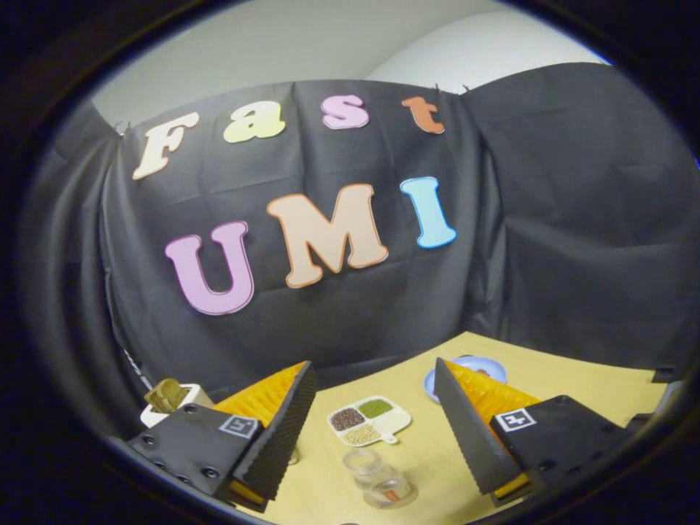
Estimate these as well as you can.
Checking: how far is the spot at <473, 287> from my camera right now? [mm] 789
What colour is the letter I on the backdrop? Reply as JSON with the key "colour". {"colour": "blue"}
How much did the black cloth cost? The photo can't show what the cloth cost, so I can't tell.
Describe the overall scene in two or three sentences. A gripper with two dark-edged jaws reaches over a light wooden table holding a few dishes and clear containers. Behind the table hangs a black cloth decorated with large colourful letters. The view is rounded and darkened at the edges, as if through a fisheye lens.
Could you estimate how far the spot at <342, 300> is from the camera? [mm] 704
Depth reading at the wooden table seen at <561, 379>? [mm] 300
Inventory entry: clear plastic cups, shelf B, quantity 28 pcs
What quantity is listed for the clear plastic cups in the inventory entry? 28 pcs
